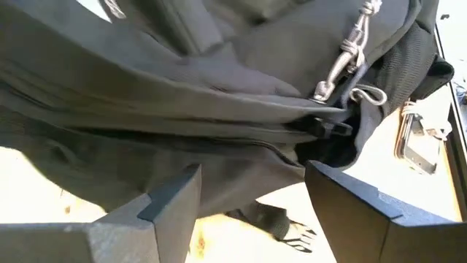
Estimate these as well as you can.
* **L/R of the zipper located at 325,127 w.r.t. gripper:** Right.
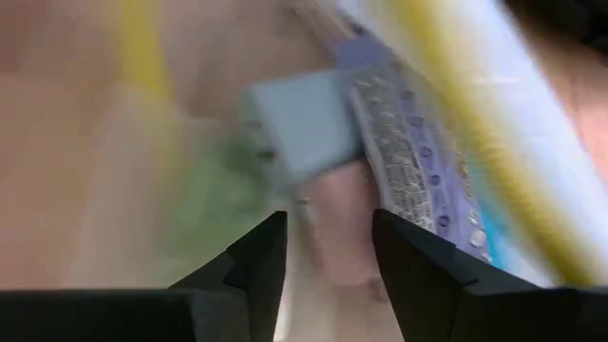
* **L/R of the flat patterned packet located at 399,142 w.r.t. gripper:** Right.
